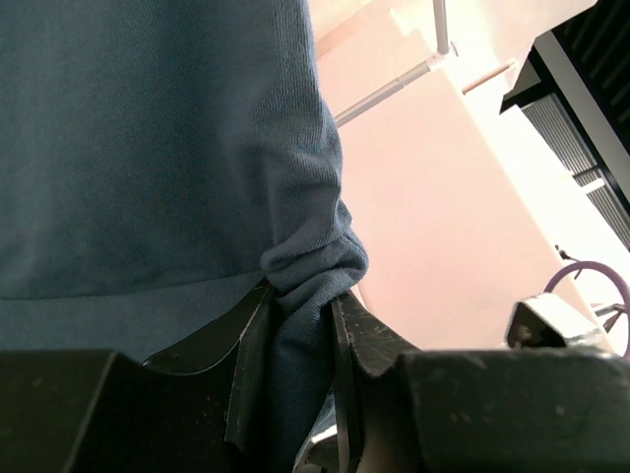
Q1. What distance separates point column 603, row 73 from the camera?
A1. 294.6cm

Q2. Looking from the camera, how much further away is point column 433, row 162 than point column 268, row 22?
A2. 69.2cm

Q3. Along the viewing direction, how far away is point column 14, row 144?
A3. 16.2cm

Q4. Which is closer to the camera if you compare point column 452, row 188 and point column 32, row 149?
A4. point column 32, row 149

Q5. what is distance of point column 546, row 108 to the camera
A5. 320.0cm

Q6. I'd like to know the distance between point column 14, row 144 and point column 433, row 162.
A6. 76.5cm

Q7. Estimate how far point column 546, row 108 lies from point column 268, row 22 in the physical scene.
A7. 378.3cm

